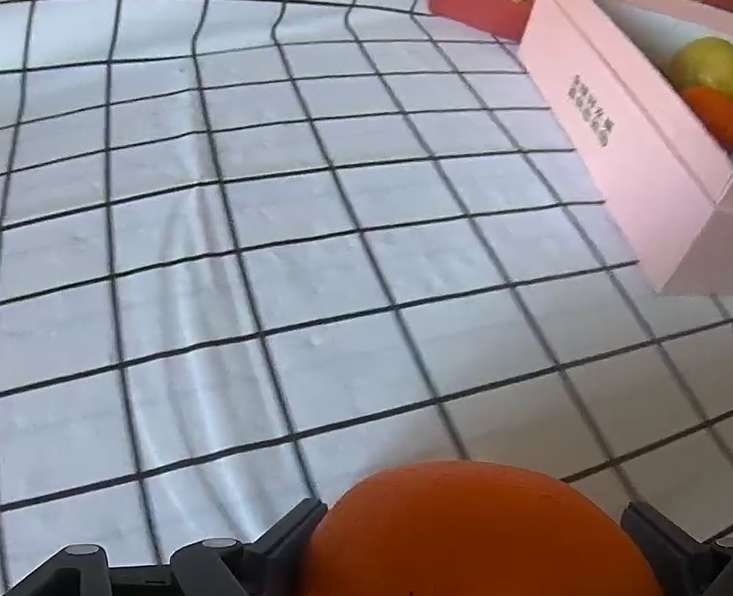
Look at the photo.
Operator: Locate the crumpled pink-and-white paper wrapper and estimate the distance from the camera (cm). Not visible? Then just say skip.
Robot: skip
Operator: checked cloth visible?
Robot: yes
